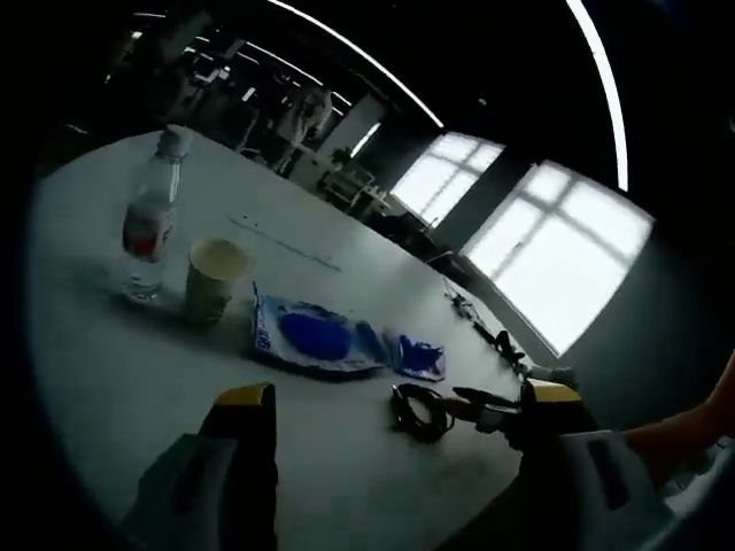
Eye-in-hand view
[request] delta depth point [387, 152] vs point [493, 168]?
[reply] Point [387, 152] sits 204.4 cm further back.
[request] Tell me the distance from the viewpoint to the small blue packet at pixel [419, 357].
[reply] It's about 45.6 cm away.
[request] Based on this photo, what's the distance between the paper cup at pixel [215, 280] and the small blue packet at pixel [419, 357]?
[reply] roughly 38.1 cm
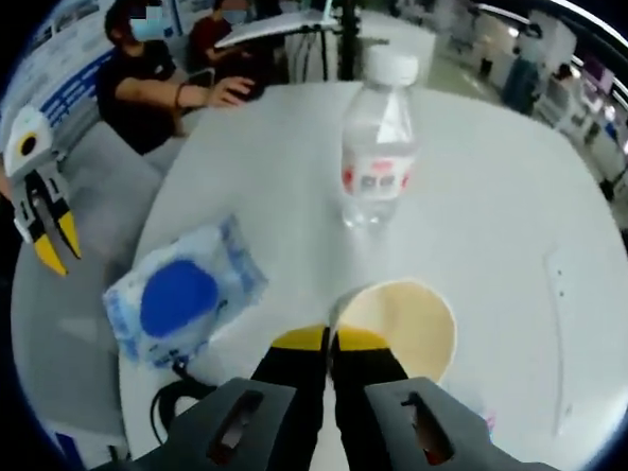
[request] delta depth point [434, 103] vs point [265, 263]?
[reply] Point [434, 103] sits 15.0 cm further back.
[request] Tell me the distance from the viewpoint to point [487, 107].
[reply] It's about 38.5 cm away.
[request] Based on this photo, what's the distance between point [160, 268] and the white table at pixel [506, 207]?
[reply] roughly 46.2 cm
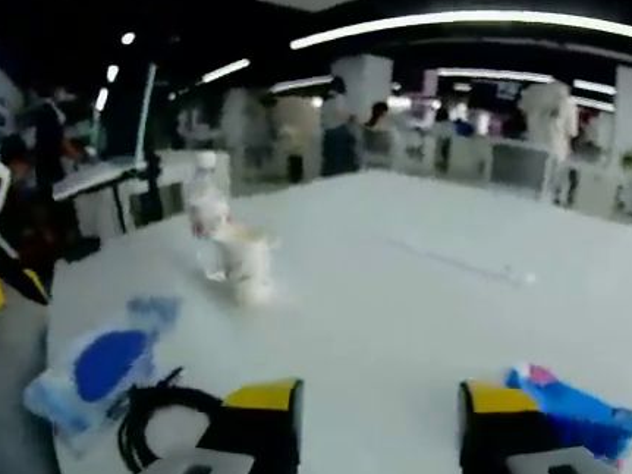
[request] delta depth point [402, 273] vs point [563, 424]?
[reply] Point [402, 273] sits 28.9 cm further back.
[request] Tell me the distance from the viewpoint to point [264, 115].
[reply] It's about 502.5 cm away.
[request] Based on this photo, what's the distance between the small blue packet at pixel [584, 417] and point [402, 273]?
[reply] roughly 31.4 cm
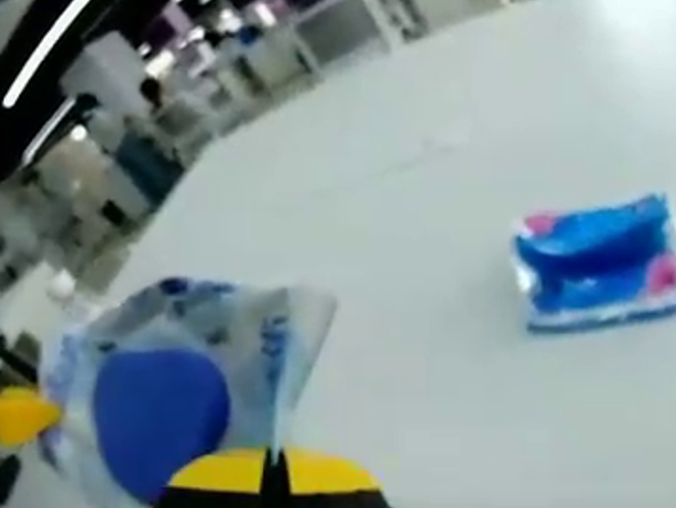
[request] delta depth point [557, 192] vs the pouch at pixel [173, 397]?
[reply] Point [557, 192] sits 18.9 cm further back.
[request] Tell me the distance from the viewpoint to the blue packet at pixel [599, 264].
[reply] It's about 24.5 cm away.
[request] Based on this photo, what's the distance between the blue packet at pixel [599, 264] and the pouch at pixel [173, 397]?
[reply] roughly 27.8 cm
